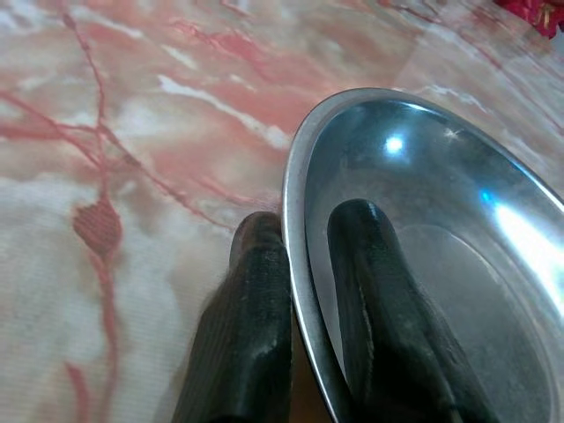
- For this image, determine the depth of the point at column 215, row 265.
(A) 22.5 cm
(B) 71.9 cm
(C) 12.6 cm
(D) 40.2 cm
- C
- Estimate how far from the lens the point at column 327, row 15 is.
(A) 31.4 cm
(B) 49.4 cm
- A
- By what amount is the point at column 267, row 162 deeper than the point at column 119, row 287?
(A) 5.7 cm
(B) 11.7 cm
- A
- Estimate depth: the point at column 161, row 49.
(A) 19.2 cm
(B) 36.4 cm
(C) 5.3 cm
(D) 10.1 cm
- A
